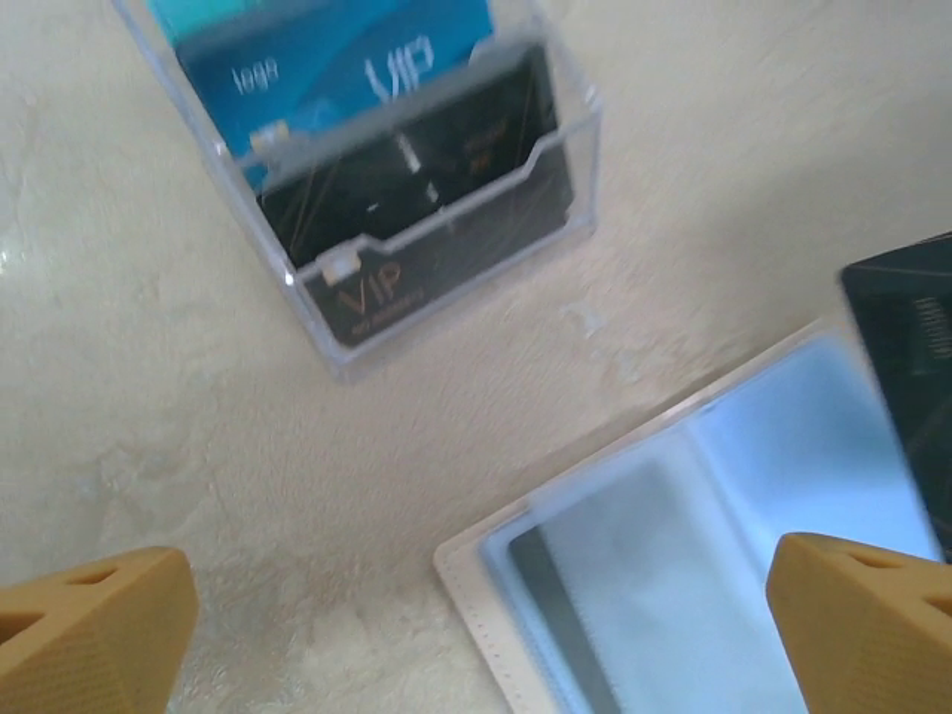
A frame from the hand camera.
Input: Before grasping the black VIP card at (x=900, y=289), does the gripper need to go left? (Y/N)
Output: N
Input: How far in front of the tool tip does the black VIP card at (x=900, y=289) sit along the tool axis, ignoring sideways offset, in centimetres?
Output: ~6.0 cm
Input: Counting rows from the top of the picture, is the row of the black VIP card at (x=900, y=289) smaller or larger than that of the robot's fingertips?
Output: smaller
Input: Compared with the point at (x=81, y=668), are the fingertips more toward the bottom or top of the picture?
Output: top
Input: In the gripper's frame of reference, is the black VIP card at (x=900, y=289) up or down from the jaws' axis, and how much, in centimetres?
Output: up by 2.6 cm
